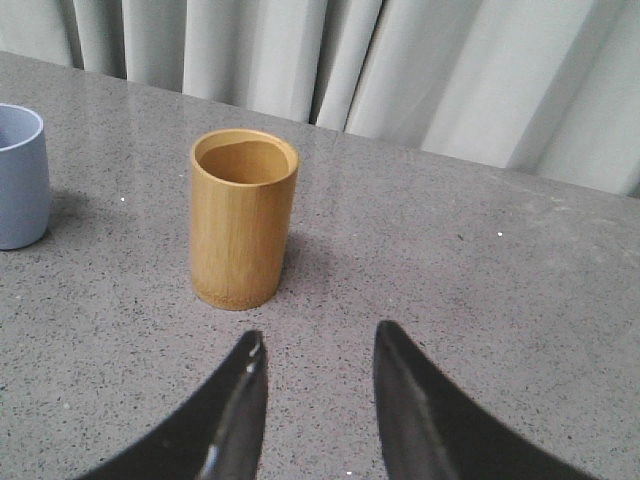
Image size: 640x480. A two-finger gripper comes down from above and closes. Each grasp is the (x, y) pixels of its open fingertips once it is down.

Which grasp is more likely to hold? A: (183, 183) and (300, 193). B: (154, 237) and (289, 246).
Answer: A

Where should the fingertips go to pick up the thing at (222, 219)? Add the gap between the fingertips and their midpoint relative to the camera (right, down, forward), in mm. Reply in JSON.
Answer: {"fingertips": [[183, 181], [299, 192]], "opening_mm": 90, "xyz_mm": [-58, -32, 386]}

